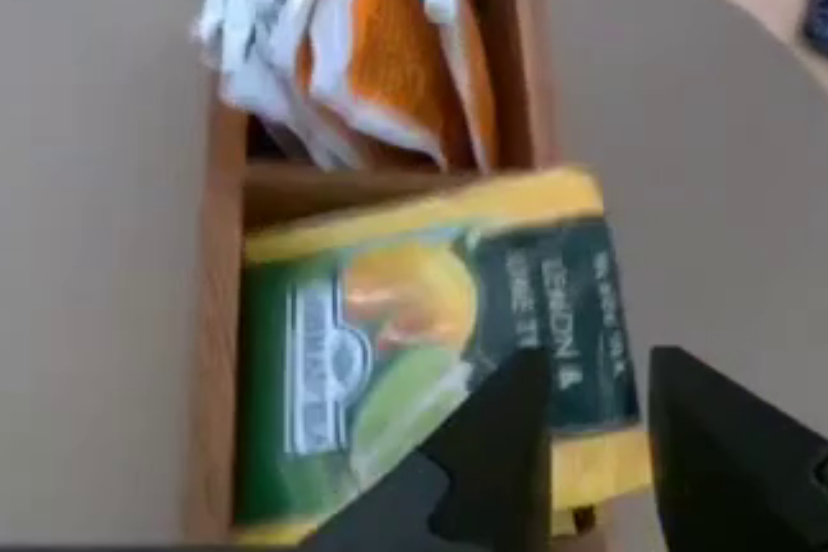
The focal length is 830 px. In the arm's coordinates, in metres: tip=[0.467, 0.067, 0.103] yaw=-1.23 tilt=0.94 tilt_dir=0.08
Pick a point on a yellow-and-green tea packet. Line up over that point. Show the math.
Yellow-and-green tea packet: pixel (422, 353)
Where the gripper would land: (428, 541)
Gap right in the image ≈ -0.015 m
Gap up in the image ≈ 0.022 m
Image right, in the arm's axes = (cos(yaw), sin(yaw)) = (cos(-1.23), sin(-1.23)) = (0.334, -0.942)
Image up, in the arm's axes = (-sin(yaw), cos(yaw)) = (0.942, 0.334)
Move = gap right × image right + gap up × image up = -0.015 × (0.334, -0.942) + 0.022 × (0.942, 0.334) = (0.016, 0.021) m
Target = tip + move = (0.467, 0.067) + (0.016, 0.021) = (0.483, 0.088) m
Distance to move = √(0.016² + 0.021²) = 0.026 m
Lined up to begin with (within 0.02 m)? 0.026 ≥ 0.02, so no
